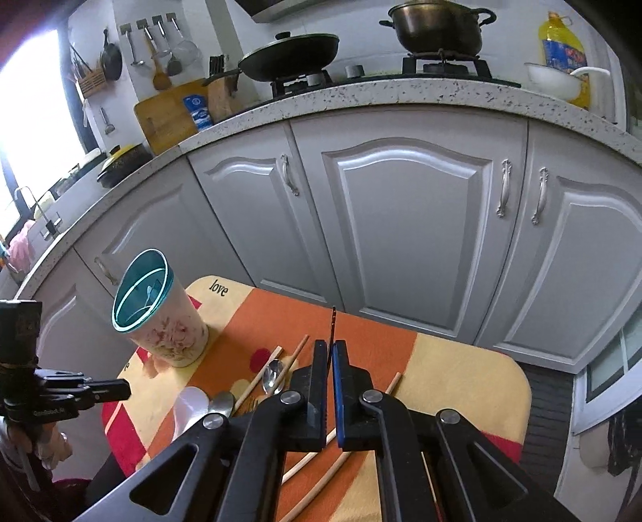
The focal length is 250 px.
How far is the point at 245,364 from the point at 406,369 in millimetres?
200

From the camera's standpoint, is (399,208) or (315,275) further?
(315,275)

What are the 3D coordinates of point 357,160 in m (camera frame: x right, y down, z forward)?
(0.066, -0.239, 0.430)

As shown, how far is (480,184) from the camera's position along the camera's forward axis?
0.334m

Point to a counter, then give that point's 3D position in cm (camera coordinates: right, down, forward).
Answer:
(401, 96), at (11.8, -28.2, 27.9)

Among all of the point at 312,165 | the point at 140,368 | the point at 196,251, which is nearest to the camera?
the point at 140,368

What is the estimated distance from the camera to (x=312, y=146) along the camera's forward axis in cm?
45.1

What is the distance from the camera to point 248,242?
84.8cm

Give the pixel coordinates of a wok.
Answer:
[289,60]

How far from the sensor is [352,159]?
17.09 inches

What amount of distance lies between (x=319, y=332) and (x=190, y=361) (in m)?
0.200

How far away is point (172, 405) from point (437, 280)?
58.5 cm

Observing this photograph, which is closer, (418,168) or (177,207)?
(418,168)

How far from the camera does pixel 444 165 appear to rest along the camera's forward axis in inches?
13.73

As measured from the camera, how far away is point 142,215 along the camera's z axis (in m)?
0.586

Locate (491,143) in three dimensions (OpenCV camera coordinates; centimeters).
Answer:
(26.2, -22.0, 27.2)

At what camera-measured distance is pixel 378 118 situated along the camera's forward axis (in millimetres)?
343

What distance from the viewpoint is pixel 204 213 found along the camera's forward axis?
790 millimetres

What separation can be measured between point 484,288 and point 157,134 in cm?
126.1
